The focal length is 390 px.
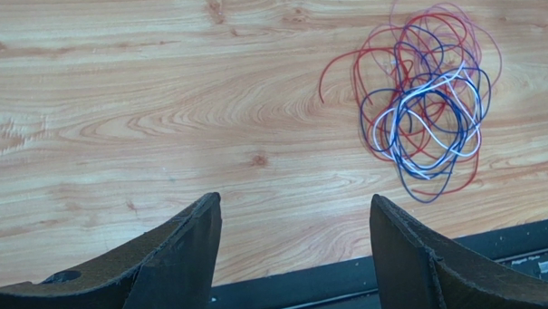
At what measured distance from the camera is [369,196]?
42.1 centimetres

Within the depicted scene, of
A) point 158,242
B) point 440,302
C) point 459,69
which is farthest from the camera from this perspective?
point 459,69

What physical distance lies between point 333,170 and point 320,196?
0.032 metres

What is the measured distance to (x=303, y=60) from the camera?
0.434m

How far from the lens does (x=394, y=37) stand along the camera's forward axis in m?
0.458

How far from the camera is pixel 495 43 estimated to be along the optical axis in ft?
1.580

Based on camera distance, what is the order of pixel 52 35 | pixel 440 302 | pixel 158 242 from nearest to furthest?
pixel 440 302, pixel 158 242, pixel 52 35

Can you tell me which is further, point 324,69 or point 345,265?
point 324,69

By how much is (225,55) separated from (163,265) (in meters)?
0.359

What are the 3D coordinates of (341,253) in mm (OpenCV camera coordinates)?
(72, 103, 406)

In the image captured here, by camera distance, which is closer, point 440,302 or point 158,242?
point 440,302

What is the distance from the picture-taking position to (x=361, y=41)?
0.450 meters

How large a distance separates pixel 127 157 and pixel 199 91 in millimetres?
97

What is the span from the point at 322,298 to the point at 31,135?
32.3 cm

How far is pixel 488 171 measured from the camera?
17.70 inches

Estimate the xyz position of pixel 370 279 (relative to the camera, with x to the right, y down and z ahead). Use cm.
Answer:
(10.3, 13.3, 41.0)

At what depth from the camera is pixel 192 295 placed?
10.9cm

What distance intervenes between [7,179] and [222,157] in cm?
19.4

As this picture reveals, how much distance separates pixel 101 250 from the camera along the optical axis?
370 millimetres

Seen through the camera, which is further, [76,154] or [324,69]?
[324,69]

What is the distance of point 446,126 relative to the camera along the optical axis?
0.451 meters

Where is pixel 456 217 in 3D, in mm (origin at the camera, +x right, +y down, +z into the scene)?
(209, 71, 433)

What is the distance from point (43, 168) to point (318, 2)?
0.334 metres
